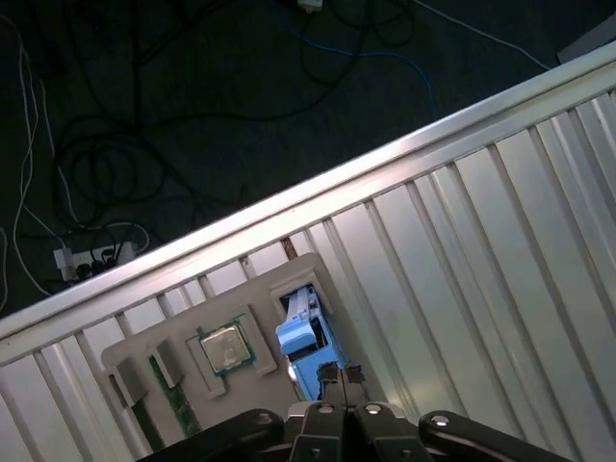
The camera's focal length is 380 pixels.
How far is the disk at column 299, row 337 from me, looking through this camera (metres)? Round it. The camera sees the disk at column 299, row 337 at a depth of 0.19 metres.
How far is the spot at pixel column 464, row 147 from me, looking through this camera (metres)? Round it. The camera sees the spot at pixel column 464, row 147 at a depth of 0.33 metres.
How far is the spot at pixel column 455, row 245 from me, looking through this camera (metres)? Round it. The camera sees the spot at pixel column 455, row 245 at a depth of 0.33 metres.
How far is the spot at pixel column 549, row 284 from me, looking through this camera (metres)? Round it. The camera sees the spot at pixel column 549, row 284 at a depth of 0.33 metres.
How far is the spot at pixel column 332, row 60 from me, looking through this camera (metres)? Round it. The camera sees the spot at pixel column 332, row 60 at a depth of 1.13 metres.
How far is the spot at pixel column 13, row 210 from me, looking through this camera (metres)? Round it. The camera sees the spot at pixel column 13, row 210 at a depth of 1.14 metres.
